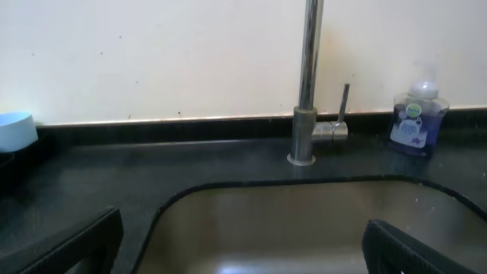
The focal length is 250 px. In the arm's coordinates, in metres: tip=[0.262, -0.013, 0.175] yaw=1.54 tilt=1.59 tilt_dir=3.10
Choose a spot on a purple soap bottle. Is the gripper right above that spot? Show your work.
Purple soap bottle: pixel (415, 121)
Where the gripper would land: below the picture
Gap right in the picture ≈ 0.269 m
Gap up in the picture ≈ 0.298 m
Picture right, in the arm's axes = (cos(yaw), sin(yaw)) = (cos(1.54), sin(1.54)) = (0.031, 1.000)
Picture up, in the arm's axes = (-sin(yaw), cos(yaw)) = (-1.000, 0.031)
Move = gap right × picture right + gap up × picture up = 0.269 × (0.031, 1.000) + 0.298 × (-1.000, 0.031) = (-0.290, 0.278) m
New position = tip + move = (0.262, -0.013) + (-0.290, 0.278) = (-0.028, 0.265) m
Distance to move = √((-0.290)² + 0.278²) = 0.402 m
Lined up (within 0.02 m)? 0.402 ≥ 0.02, so no
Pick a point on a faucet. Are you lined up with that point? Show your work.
Faucet: pixel (307, 76)
Where the gripper would land: below the picture
Gap right in the picture ≈ 0.088 m
Gap up in the picture ≈ 0.286 m
Picture right, in the arm's axes = (cos(yaw), sin(yaw)) = (cos(1.54), sin(1.54)) = (0.031, 1.000)
Picture up, in the arm's axes = (-sin(yaw), cos(yaw)) = (-1.000, 0.031)
Move = gap right × picture right + gap up × picture up = 0.088 × (0.031, 1.000) + 0.286 × (-1.000, 0.031) = (-0.283, 0.097) m
New position = tip + move = (0.262, -0.013) + (-0.283, 0.097) = (-0.021, 0.084) m
Distance to move = √((-0.283)² + 0.097²) = 0.299 m
Lined up (within 0.02 m)? 0.299 ≥ 0.02, so no
